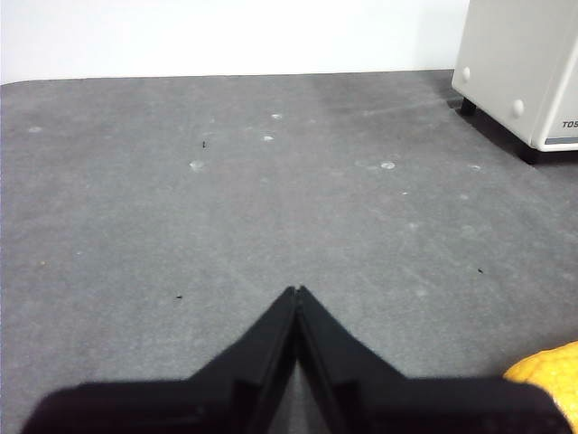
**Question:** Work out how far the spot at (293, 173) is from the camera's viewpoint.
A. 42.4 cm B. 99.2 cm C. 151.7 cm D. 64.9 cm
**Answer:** A

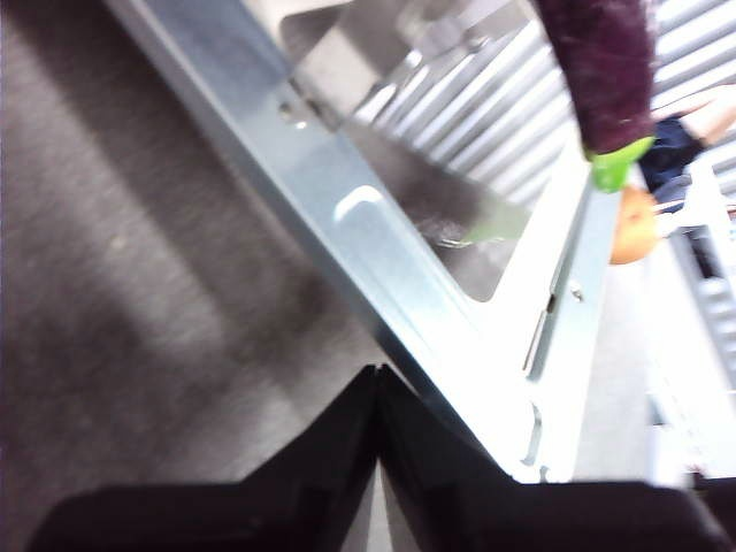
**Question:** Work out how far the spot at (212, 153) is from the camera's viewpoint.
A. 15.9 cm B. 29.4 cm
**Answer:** A

